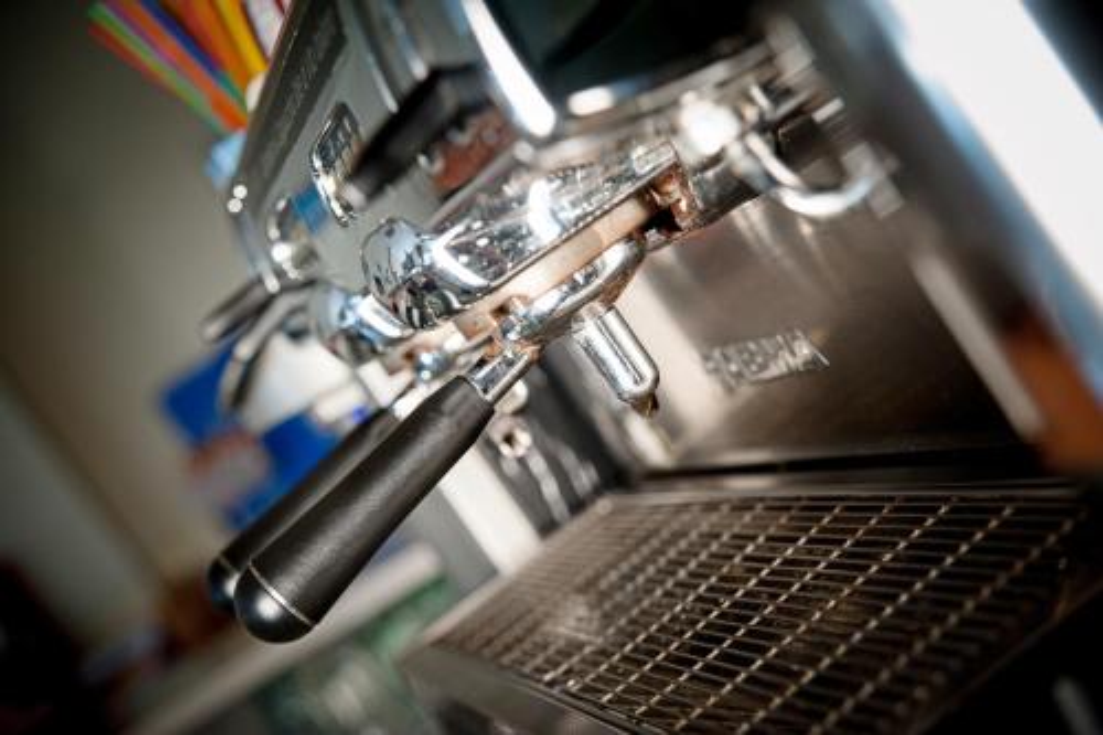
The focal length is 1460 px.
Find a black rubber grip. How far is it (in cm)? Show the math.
Pixel: (356, 517)
Opposite edges: (248, 627), (477, 391)
Span in the image = sqrt((477 - 248)^2 + (627 - 391)^2) = 329 px
Physical span ≈ 11.6 cm
Distance from the camera = focal length * physical span / span in the image = 1460 * 11.6 / 329 = 51.5 cm
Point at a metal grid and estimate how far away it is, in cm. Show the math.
Pixel: (777, 608)
Opposite edges: (437, 643), (1059, 581)
Span in the image = sqrt((1059 - 437)^2 + (643 - 581)^2) = 625 px
Physical span ≈ 24.4 cm
Distance from the camera = focal length * physical span / span in the image = 1460 * 24.4 / 625 = 57.0 cm
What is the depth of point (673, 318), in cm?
69.4
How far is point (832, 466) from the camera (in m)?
0.657
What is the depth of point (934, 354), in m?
0.560
